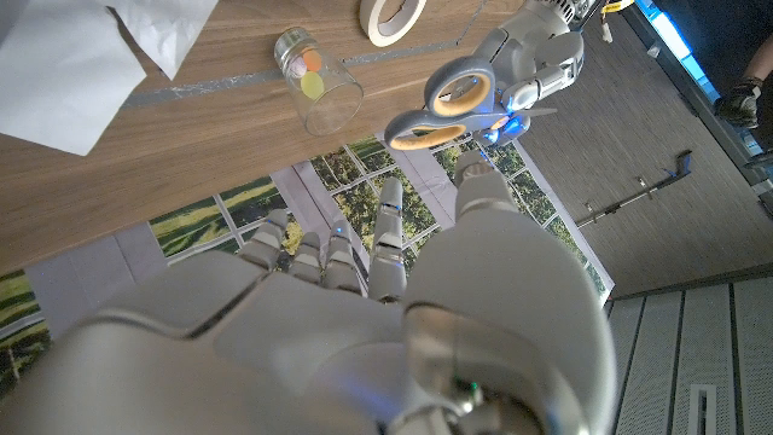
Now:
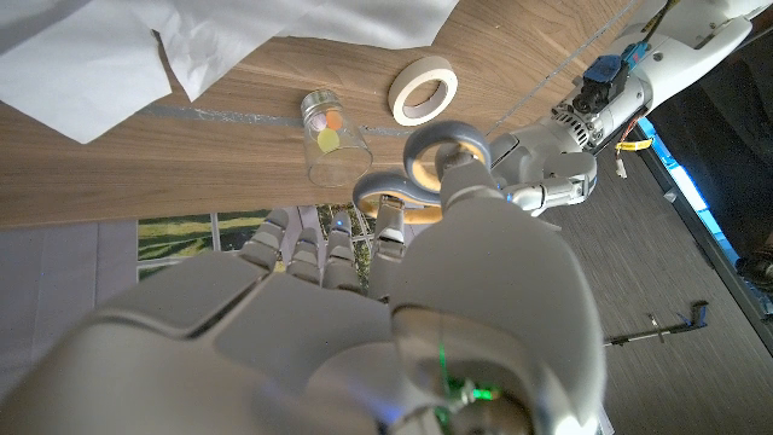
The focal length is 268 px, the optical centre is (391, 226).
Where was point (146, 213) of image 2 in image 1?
[153, 212]
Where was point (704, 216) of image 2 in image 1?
[687, 63]
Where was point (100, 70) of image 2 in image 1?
[72, 70]
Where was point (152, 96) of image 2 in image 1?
[129, 85]
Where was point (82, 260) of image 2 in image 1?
[116, 271]
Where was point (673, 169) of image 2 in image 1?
[655, 19]
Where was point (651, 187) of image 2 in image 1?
[634, 47]
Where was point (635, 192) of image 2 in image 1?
[618, 56]
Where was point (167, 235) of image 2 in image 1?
[181, 227]
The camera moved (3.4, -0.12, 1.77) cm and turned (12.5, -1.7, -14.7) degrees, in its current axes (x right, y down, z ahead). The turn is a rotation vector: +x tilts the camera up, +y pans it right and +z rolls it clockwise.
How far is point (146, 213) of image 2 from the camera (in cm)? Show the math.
Same point in image 1: (153, 212)
Lens distortion: small
Corrected for the turn = (153, 212) rotated by (-12.5, 1.7, 14.7) degrees = (173, 213)
Shift in x = 173 - 146 = 27 px
Pixels from centre = 173 - 391 = -218 px
Depth = (focal length * move right - pixels from centre * move ahead) / shift = (268 * 3.4 - (-218) * 1.77) / 27 = (911.2 - (-385.86)) / 27 = 1297.06 / 27 = 48.0 cm
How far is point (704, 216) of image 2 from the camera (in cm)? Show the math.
Same point in image 1: (687, 63)
Lens distortion: small, but non-square pixels can throw off triangulation
Depth by eye ~ 137.6 cm
